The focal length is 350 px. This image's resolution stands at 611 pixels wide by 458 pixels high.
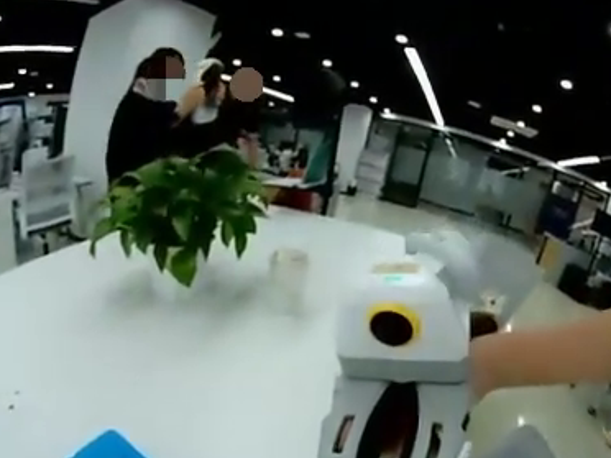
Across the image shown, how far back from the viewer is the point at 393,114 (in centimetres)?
538.7

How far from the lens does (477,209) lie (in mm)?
5199

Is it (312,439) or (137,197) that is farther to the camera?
(137,197)

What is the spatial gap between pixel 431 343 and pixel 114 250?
3.470ft

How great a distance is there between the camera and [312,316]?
2.461 ft

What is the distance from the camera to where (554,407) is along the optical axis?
164.8 cm

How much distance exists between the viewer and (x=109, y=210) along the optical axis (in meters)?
0.633

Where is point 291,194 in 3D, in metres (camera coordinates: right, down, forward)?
(-0.079, -0.193, 1.932)

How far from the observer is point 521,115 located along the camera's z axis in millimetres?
4325

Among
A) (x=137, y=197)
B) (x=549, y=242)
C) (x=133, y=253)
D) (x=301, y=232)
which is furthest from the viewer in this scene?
(x=549, y=242)

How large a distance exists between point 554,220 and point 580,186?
0.830m

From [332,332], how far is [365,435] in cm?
54.7

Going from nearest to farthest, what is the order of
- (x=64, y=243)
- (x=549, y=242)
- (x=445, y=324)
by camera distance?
1. (x=445, y=324)
2. (x=64, y=243)
3. (x=549, y=242)

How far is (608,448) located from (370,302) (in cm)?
248.2

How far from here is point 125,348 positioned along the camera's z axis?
0.536 metres

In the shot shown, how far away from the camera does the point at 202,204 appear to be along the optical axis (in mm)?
639

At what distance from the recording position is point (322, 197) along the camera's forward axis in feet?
6.665

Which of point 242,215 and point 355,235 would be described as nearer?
point 242,215

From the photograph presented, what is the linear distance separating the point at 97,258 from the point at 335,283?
0.711 metres

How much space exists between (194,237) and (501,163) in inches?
221.83

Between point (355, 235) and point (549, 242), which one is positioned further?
point (549, 242)

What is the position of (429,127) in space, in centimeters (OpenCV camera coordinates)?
(191.8, -174.9, 527.7)

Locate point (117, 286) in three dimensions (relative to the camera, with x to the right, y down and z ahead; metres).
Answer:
(-0.463, 0.110, 0.756)
